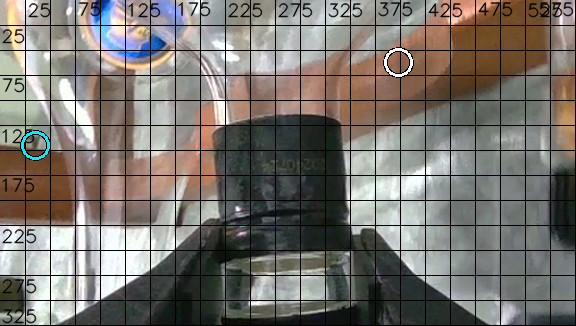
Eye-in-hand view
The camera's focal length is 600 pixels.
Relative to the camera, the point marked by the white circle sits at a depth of 13.2 cm.
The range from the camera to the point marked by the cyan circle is 46.8 cm.
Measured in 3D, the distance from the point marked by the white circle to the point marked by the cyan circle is 40.1 cm.
